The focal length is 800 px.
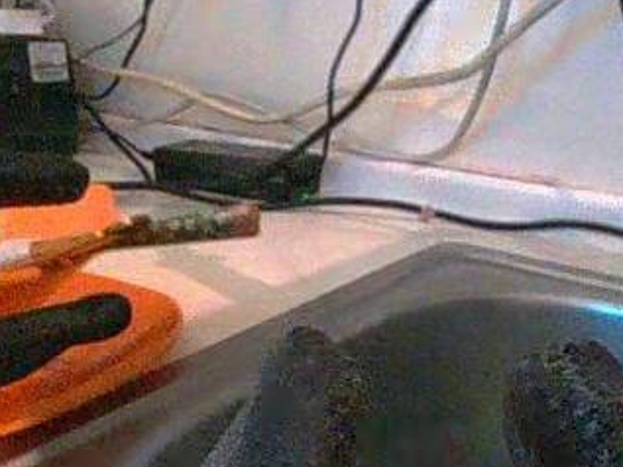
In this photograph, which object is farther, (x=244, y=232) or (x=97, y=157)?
(x=97, y=157)

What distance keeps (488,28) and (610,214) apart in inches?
6.05

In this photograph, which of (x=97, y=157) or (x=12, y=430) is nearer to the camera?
(x=12, y=430)

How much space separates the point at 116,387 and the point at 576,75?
37.3cm

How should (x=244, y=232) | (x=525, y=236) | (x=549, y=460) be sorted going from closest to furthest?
(x=549, y=460) < (x=244, y=232) < (x=525, y=236)

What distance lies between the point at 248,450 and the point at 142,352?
263 mm

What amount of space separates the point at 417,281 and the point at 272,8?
0.305 meters

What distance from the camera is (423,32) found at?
23.02 inches

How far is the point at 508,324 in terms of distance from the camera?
45.8 cm

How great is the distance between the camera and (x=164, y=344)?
343mm

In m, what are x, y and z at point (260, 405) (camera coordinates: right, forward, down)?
(-0.005, 0.084, 0.019)

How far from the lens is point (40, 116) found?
0.759 meters

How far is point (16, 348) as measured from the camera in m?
0.239

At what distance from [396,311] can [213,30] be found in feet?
1.244

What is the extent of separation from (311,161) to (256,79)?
103mm

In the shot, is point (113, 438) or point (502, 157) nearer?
point (113, 438)

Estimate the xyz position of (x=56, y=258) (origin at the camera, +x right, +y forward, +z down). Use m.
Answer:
(-0.092, 0.296, 0.010)

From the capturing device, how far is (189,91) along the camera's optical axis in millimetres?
731

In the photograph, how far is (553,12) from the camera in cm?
52.6

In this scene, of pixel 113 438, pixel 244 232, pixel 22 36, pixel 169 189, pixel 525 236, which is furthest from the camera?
pixel 22 36

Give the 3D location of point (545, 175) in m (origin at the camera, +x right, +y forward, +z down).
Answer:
(0.171, 0.564, -0.042)

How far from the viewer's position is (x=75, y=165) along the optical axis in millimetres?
260

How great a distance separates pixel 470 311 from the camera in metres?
0.455
